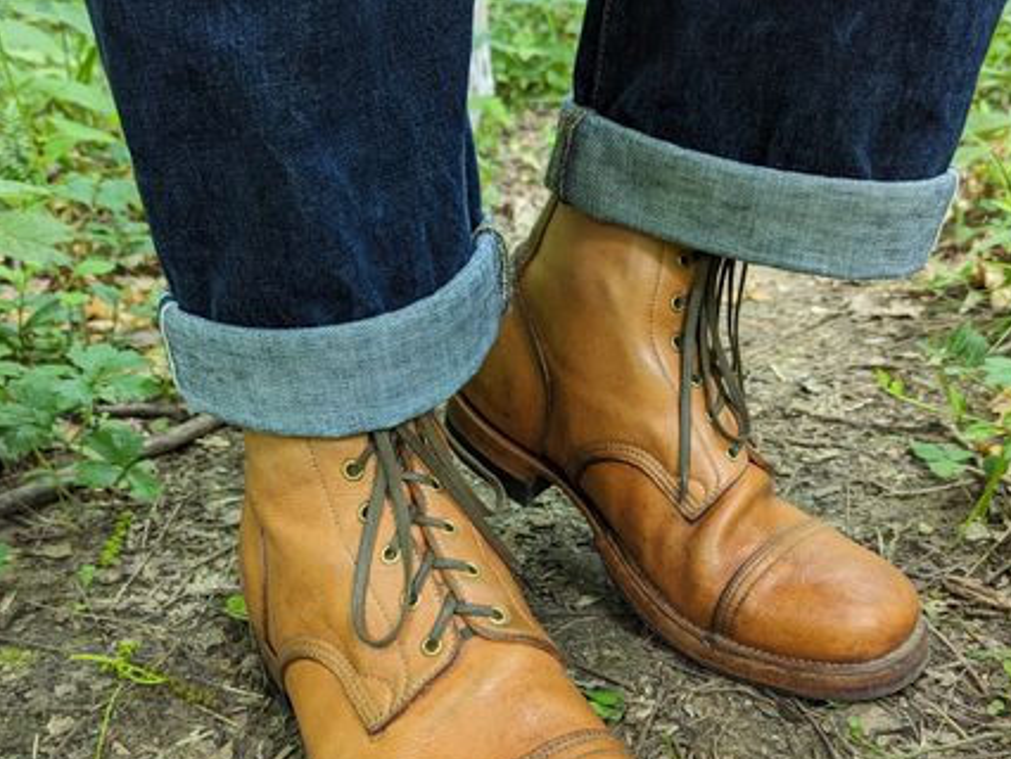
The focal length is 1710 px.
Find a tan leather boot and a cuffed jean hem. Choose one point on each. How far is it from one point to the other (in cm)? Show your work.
Tan leather boot: at (677, 463), depth ≈ 78.9 cm
Cuffed jean hem: at (746, 202), depth ≈ 73.4 cm
Gap across the image ≈ 11.5 cm
Depth gap = 78.9 - 73.4 = 5.5 cm
Distance = √(gap across the image² + depth gap²) = √(11.5² + 5.5²) = 12.7 cm
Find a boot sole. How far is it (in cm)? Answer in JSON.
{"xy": [665, 615], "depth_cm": 79.9}
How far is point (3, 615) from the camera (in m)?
0.846
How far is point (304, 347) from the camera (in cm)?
64.2
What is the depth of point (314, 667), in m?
0.714
